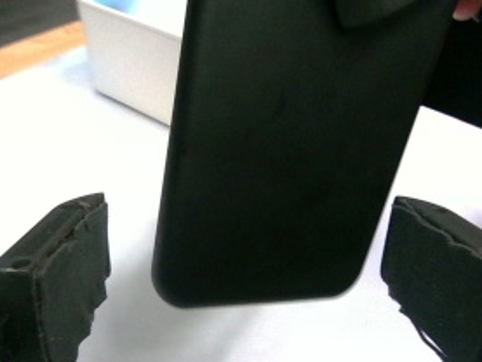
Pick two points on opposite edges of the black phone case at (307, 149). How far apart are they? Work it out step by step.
True span ≈ 5.3 cm
Edge pixels: (170, 131), (398, 162)
Span in the image = sqrt((398 - 170)^2 + (162 - 131)^2) = 230 px
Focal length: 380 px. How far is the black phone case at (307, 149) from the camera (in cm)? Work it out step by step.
Distance = focal length * true span / span in the image = 380 * 5.3 / 230 = 8.8 cm
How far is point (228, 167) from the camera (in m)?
0.084
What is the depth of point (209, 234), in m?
0.084
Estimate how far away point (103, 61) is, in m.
0.352
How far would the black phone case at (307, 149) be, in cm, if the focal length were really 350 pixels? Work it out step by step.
Distance = focal length * true span / span in the image = 350 * 5.3 / 230 = 8.1 cm
